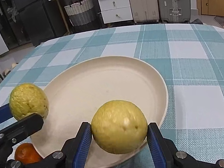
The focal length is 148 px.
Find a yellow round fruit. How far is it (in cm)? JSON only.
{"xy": [119, 126], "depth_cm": 10.2}
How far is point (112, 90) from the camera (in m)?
0.227
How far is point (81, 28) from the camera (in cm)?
166.4
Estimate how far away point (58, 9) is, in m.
1.680
